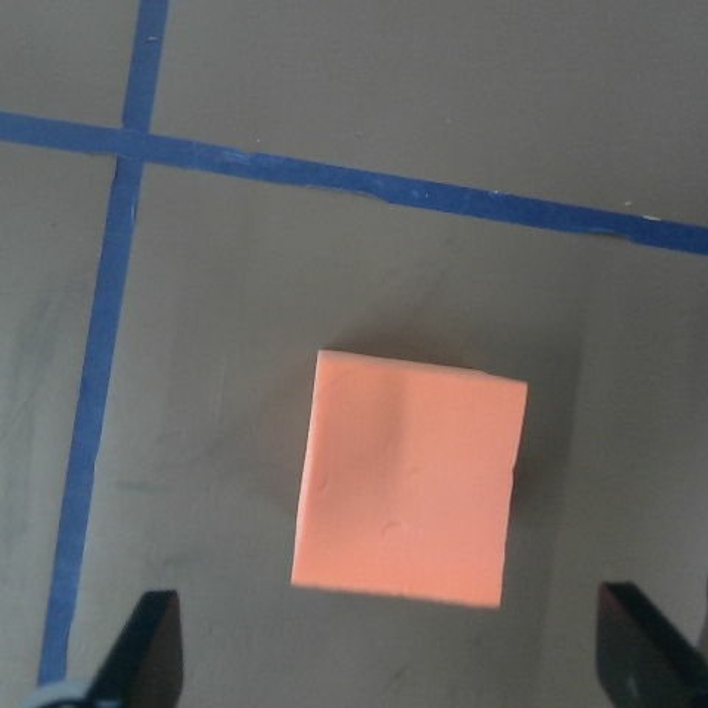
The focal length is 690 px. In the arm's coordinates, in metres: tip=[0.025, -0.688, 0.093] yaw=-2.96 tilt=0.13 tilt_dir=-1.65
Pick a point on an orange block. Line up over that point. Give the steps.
Orange block: pixel (407, 480)
Going straight down, the gripper lands at: (375, 570)
Error right in the picture ≈ 0.009 m
Error up in the picture ≈ 0.025 m
Picture right, in the arm's axes = (cos(yaw), sin(yaw)) = (cos(-2.96), sin(-2.96)) = (-0.984, -0.181)
Picture up, in the arm's axes = (-sin(yaw), cos(yaw)) = (0.181, -0.984)
Move = error right × picture right + error up × picture up = 0.009 × (-0.984, -0.181) + 0.025 × (0.181, -0.984) = (-0.004, -0.026) m
Goal = tip + move = (0.025, -0.688) + (-0.004, -0.026) = (0.021, -0.714) m
Distance to move = √((-0.004)² + (-0.026)²) = 0.026 m
Lined up to begin with (within 0.02 m)? 0.026 ≥ 0.02, so no
